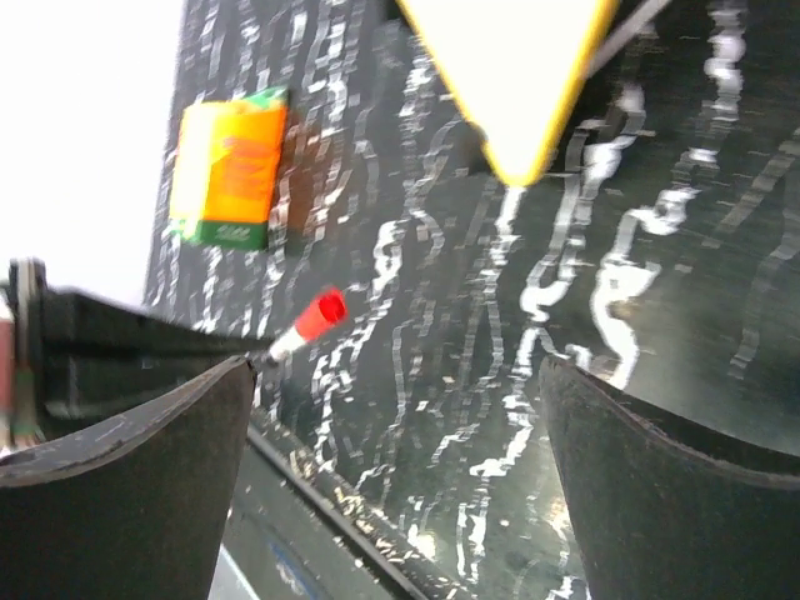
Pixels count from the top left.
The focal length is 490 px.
forward gap from fingertips along the tool axis to the red marker at column 326, row 311: 41 mm.
left or right from the jaws to the red marker at column 326, row 311: Left.
